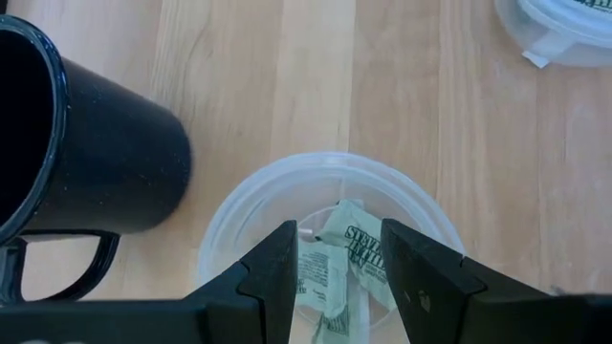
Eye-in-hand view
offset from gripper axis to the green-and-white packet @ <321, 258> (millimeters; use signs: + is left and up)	[+4, -36]
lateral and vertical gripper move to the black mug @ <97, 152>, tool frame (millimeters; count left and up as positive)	[+100, +20]
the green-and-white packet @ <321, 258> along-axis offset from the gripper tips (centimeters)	3.4
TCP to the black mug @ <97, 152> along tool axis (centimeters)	2.8
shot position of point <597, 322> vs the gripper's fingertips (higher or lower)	lower
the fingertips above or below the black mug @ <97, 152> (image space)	below
